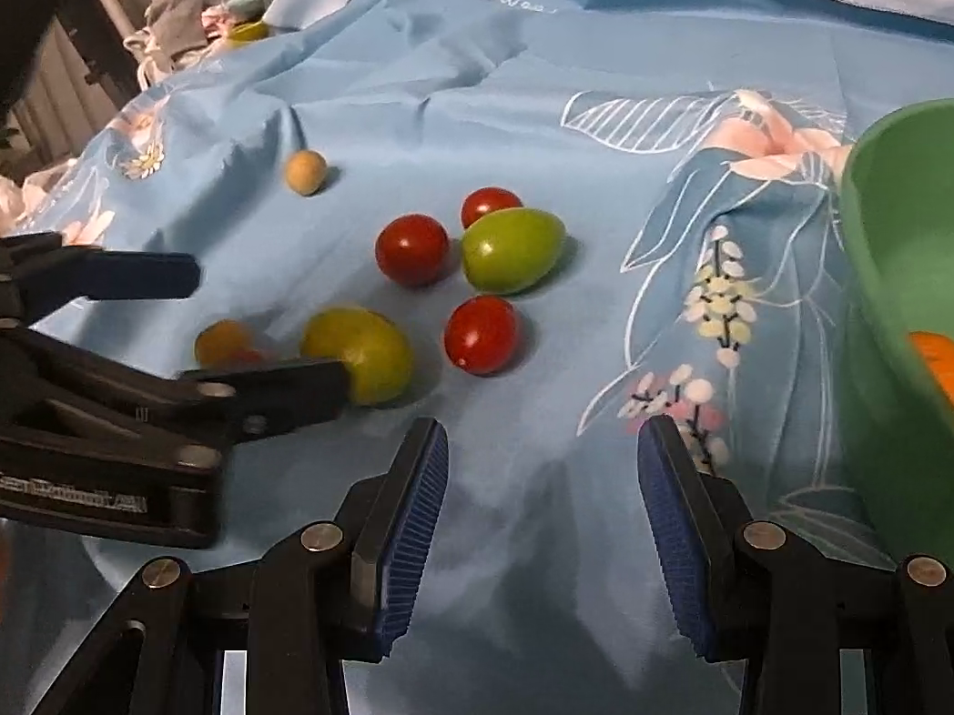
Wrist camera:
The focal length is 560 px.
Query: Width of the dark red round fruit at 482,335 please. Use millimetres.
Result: 26 mm
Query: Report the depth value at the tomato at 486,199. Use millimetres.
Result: 244 mm
